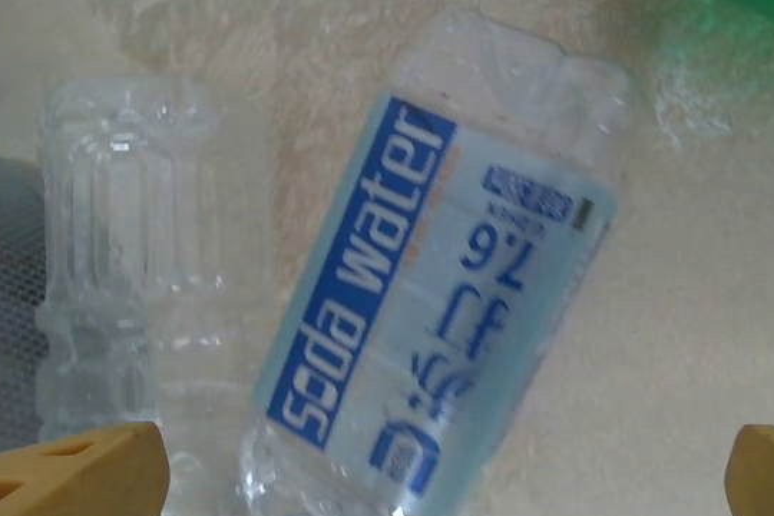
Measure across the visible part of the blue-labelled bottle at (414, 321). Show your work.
Actual size ~ 5.3 cm
Edges: (304, 274), (533, 372)
Size in the image = sqrt((533 - 304)**2 + (372 - 274)**2) = 249 px
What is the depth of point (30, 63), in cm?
24.2
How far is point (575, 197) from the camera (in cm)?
10.4
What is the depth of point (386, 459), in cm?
11.5
